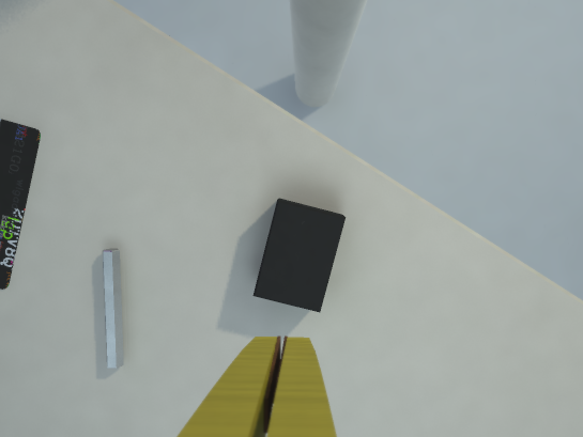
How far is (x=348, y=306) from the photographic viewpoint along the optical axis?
8.79 inches

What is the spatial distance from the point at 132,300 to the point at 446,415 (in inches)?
7.17

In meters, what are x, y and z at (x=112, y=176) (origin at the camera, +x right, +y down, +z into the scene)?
(-0.091, -0.021, 0.221)

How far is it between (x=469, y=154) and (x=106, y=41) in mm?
900

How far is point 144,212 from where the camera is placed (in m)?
0.222

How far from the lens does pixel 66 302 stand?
0.227 metres

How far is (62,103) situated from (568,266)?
109.7cm

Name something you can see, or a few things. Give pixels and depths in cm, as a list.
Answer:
- block (298, 254): 20.1 cm

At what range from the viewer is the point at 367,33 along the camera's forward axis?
3.101 ft

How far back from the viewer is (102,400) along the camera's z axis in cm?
23.1

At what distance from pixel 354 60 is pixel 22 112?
838mm

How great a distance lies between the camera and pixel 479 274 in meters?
0.220

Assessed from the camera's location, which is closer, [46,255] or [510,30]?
[46,255]

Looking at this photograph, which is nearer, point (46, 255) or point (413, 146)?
point (46, 255)

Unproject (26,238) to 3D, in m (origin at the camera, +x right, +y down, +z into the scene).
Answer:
(-0.138, 0.011, 0.225)

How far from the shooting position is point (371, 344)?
225 millimetres

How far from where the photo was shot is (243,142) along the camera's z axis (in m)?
0.218
